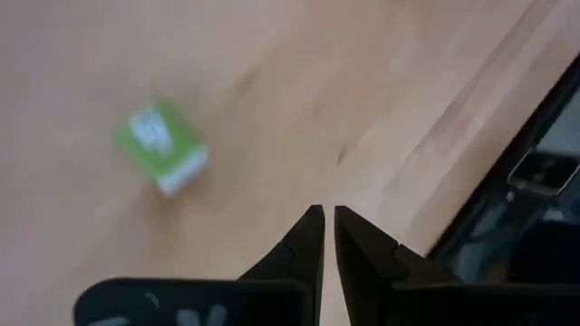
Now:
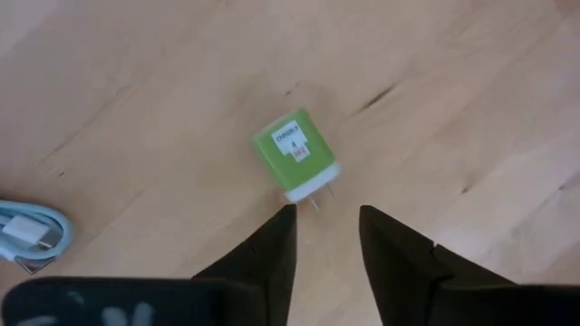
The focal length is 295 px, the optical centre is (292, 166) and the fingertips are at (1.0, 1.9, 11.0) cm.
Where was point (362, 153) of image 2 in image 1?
[233, 132]
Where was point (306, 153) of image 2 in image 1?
[170, 145]
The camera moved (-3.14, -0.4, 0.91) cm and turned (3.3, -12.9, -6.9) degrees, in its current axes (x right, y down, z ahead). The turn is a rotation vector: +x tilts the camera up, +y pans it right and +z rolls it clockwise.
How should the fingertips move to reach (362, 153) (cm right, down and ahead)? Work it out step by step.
In image 1: (233, 132)
Lens distortion: small
With the camera's turn undone = (233, 132) rotated by (-3.3, 12.9, 6.9) degrees = (304, 147)
Parallax in x = 304 - 362 = -58 px
Pixels from centre = 304 - 292 = 12 px
Depth = (focal length * move right - pixels from centre * move ahead) / parallax = (295 * (-3.14) - 12 * 0.91) / (-58) = (-926.3 - 10.92) / (-58) = -937.22 / (-58) = 16.2 cm
Right of the camera = (x - centre x) * depth / focal length = (362 - 292) * 16.2 / 295 = 3.8 cm
Down from the camera = (y - centre y) * depth / focal length = (153 - 166) * 16.2 / 295 = -0.7 cm
From the fingertips = (right, down, depth) - fingertips = (3.8, -0.7, 16.2) - (1.0, 1.9, 11.0) = (2.8, -2.6, 5.2) cm
Between the fingers? no
